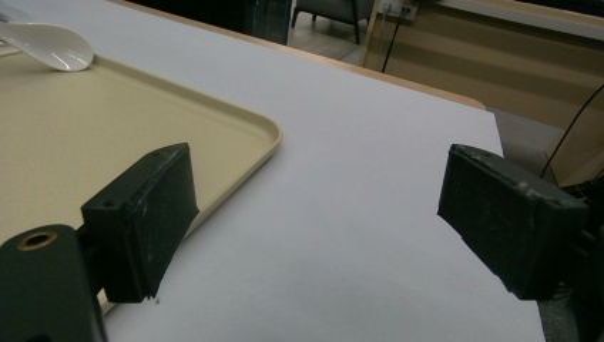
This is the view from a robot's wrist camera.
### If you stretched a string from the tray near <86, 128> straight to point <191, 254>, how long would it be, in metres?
Close to 0.154 metres.

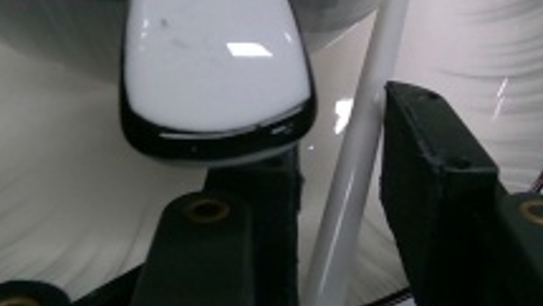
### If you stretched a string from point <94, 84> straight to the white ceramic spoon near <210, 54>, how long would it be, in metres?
Close to 0.094 metres.

